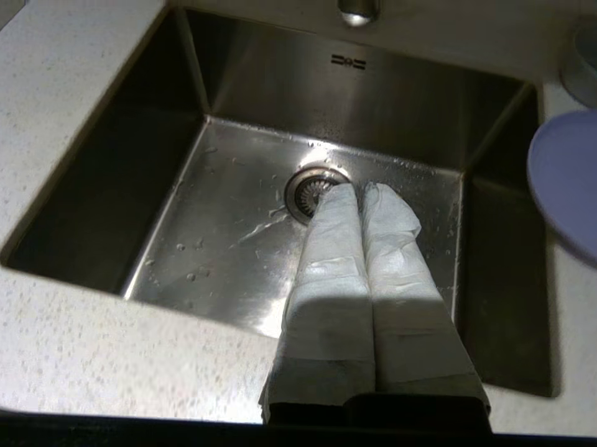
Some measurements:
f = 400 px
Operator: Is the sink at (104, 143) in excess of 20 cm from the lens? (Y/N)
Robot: Y.
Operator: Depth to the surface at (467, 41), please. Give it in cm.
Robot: 52.7 cm.
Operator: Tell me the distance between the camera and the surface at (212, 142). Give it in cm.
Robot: 70.3 cm.
